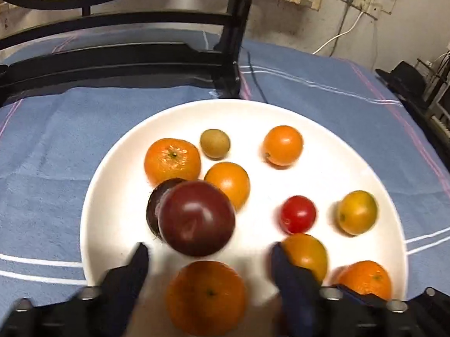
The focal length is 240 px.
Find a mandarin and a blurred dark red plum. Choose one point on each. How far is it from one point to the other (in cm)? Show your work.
Mandarin: pixel (207, 297), depth ≈ 10.8 cm
Blurred dark red plum: pixel (196, 218), depth ≈ 11.1 cm
Offset in the image plane ≈ 4.0 cm
Depth offset = 11.1 - 10.8 = 0.3 cm
Distance = √(offset in the image plane² + depth offset²) = √(4.0² + 0.3²) = 4.0 cm
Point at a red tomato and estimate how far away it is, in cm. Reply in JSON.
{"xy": [298, 214], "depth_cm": 16.0}
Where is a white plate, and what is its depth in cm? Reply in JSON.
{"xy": [105, 181], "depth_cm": 15.2}
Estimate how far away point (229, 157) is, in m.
0.215
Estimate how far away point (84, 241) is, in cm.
12.0
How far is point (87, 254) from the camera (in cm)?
11.6
